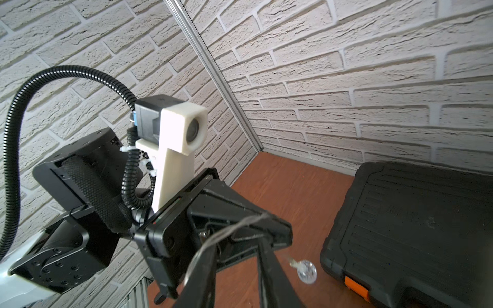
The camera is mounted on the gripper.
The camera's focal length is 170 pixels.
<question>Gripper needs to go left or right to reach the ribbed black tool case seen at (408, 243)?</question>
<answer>right</answer>
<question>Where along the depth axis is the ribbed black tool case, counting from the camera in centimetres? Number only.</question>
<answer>29.8</answer>
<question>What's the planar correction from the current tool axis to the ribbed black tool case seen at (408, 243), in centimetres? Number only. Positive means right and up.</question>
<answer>(29.2, -17.7)</answer>
